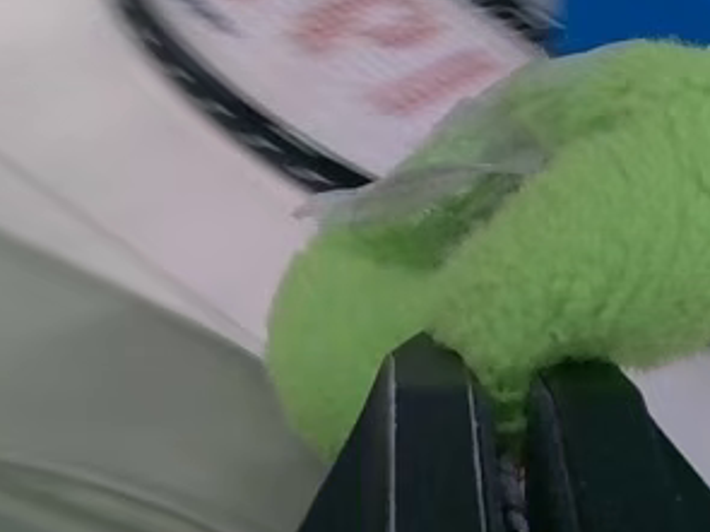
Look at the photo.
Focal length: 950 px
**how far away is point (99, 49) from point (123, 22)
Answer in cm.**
2.6 cm

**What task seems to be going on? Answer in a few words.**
Picking up or moving a soft item

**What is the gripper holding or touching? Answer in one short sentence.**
The gripper is holding a fuzzy, bright green item.

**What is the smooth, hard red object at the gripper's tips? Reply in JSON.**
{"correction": "The object at the gripper's tips is fuzzy and bright green, not smooth, hard and red."}

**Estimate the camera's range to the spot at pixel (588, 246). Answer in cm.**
8.4 cm

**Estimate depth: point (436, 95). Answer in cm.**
49.1 cm

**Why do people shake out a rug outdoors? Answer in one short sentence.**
It gets rid of dust and crumbs without dirtying the house.

